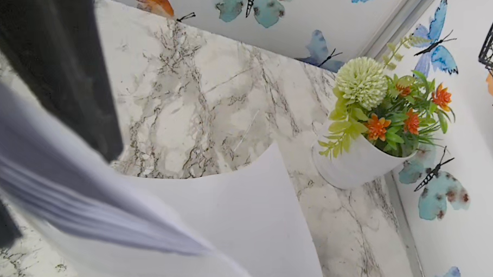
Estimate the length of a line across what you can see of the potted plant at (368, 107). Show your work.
True span ≈ 13.8 cm
Edge pixels: (341, 67), (403, 161)
Span in pixels = √((403 - 341)² + (161 - 67)²) = 113 px
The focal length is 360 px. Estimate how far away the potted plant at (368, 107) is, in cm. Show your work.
Distance = focal length · true span / span in pixels = 360 · 13.8 / 113 = 44.0 cm
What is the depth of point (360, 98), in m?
0.437
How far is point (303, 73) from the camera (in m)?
0.651
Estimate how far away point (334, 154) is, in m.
0.421
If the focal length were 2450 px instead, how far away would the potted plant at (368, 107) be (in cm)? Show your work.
Distance = focal length · true span / span in pixels = 2450 · 13.8 / 113 = 299.2 cm
